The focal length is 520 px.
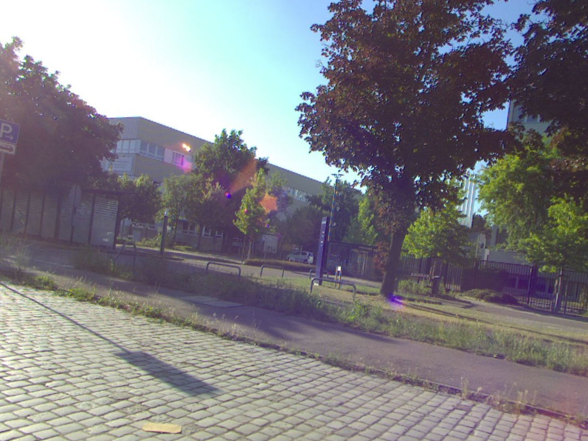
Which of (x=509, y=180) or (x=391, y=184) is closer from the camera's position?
(x=391, y=184)

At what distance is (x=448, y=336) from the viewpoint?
9.47 m

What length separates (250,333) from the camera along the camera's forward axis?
797 centimetres

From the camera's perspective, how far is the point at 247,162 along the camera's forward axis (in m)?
58.9

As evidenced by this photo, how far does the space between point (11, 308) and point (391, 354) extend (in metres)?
5.87

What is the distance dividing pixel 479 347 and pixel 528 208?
103 feet

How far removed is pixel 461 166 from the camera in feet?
58.2

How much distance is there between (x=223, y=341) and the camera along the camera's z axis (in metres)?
7.64

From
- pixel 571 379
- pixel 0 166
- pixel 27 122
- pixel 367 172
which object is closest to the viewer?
pixel 571 379

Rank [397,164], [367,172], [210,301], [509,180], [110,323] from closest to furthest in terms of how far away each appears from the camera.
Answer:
[110,323], [210,301], [367,172], [397,164], [509,180]

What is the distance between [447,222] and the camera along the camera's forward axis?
103ft

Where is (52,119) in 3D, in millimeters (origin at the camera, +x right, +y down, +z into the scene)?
(-10969, -4385, 24592)

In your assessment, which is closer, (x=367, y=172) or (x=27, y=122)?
(x=367, y=172)

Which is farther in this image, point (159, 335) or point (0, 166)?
point (0, 166)

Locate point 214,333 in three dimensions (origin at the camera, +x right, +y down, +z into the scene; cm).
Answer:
(-126, 171, 820)

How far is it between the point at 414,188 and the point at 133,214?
110 ft

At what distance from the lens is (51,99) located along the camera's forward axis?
23.9 metres

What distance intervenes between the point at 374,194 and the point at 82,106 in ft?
48.8

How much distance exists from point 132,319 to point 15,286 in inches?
140

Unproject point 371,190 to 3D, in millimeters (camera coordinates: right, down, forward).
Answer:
(2492, -910, 16858)

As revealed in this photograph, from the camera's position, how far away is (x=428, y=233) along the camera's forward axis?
3091 centimetres

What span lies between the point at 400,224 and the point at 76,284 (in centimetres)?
941

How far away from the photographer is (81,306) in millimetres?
9254
